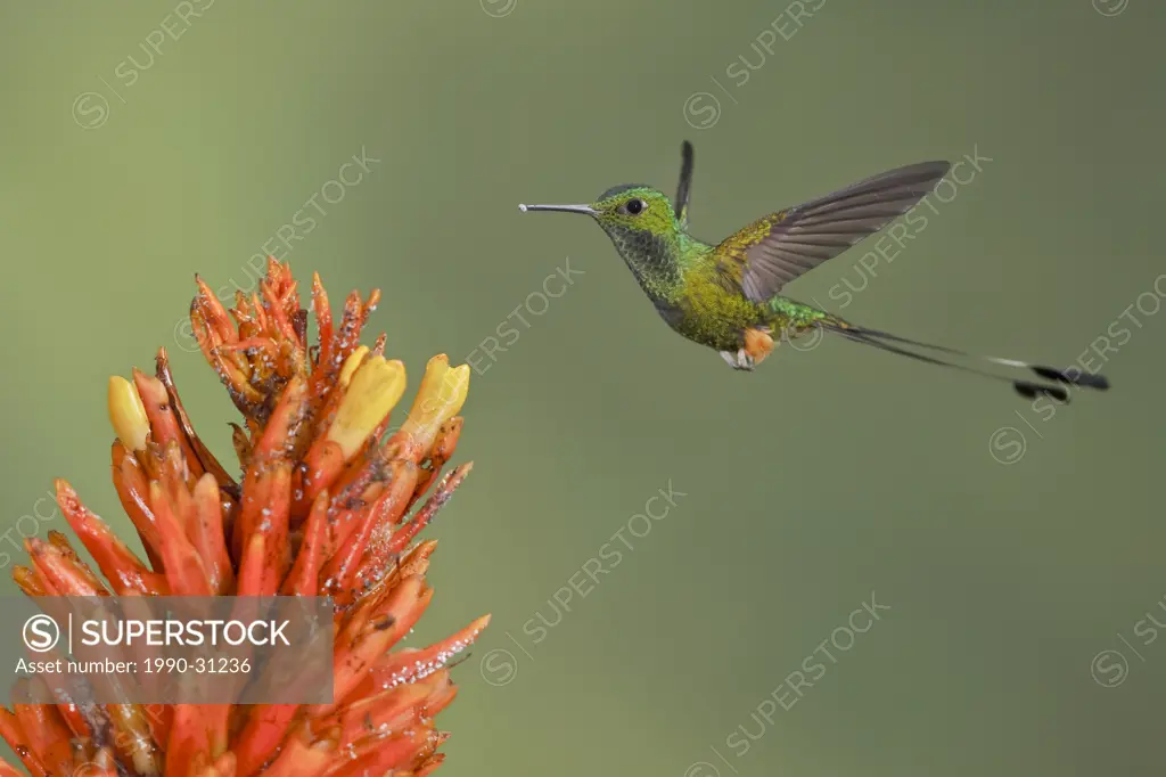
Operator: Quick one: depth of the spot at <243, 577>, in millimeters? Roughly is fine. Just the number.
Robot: 246
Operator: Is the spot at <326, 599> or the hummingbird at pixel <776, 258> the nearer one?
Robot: spot at <326, 599>
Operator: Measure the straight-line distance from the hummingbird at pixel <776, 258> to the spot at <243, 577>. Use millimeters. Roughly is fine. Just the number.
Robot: 123
